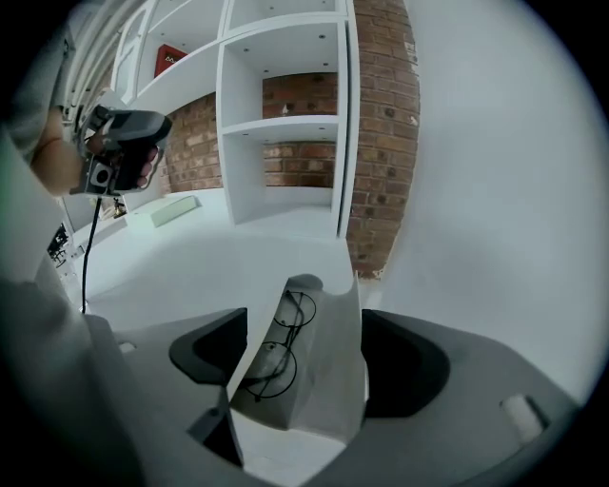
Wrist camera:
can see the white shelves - Yes.
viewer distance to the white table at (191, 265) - 9.5in.
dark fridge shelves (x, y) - Not in frame.
